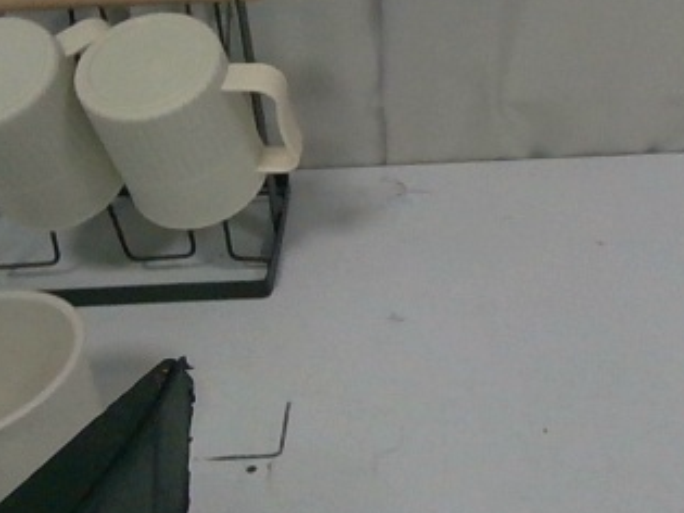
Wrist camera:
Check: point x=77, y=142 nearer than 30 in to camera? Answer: yep
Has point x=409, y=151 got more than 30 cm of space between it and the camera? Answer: yep
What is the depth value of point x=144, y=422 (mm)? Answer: approx. 91 mm
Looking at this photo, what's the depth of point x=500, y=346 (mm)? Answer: approx. 480 mm
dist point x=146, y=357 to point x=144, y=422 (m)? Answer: approx. 0.424 m
